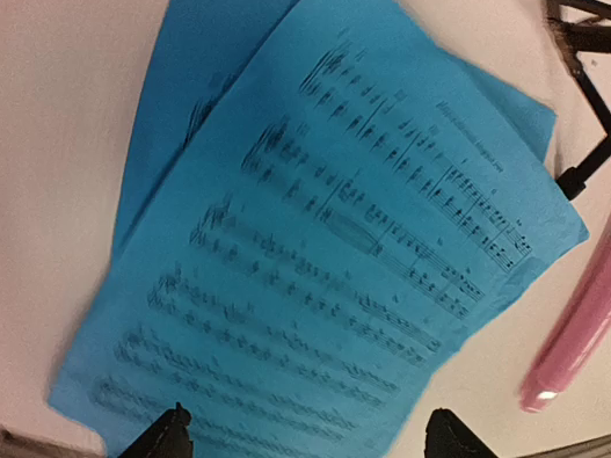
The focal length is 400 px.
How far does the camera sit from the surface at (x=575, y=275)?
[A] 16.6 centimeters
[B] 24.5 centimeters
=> B
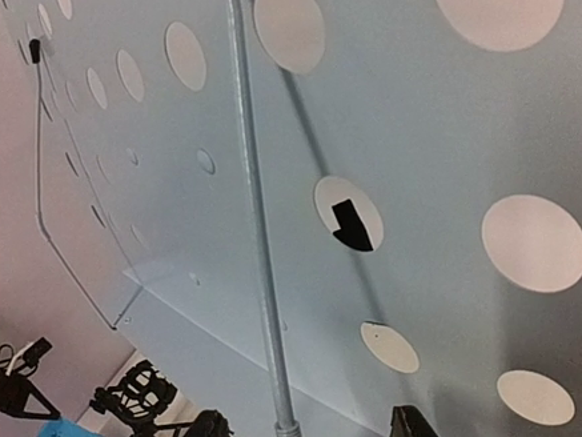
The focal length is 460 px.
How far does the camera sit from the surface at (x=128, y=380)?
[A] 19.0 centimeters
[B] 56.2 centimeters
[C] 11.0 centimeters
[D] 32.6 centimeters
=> B
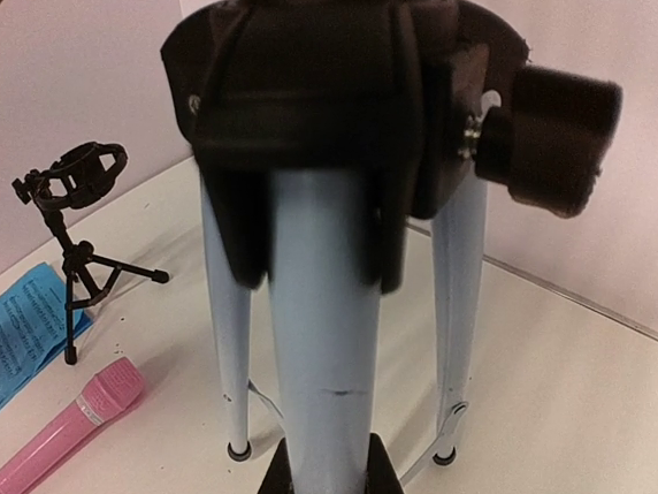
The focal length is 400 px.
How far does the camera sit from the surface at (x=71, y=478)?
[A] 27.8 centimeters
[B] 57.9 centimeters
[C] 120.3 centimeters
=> A
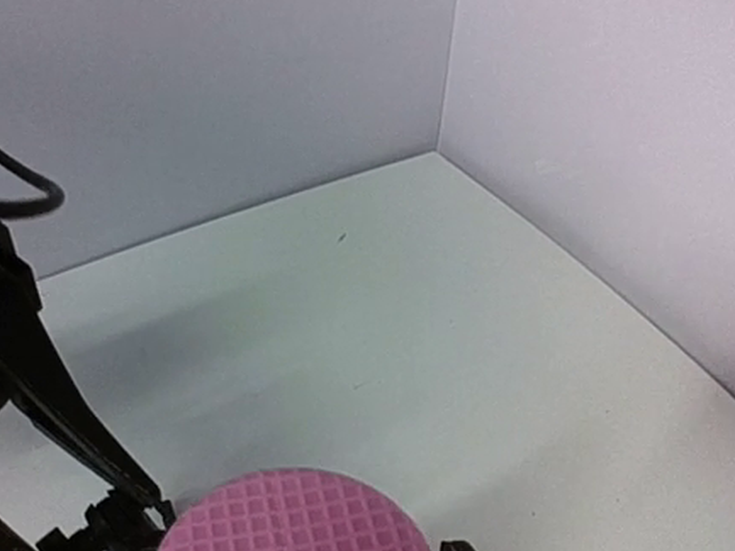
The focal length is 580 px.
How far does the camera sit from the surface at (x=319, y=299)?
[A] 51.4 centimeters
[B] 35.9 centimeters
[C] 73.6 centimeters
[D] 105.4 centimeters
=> A
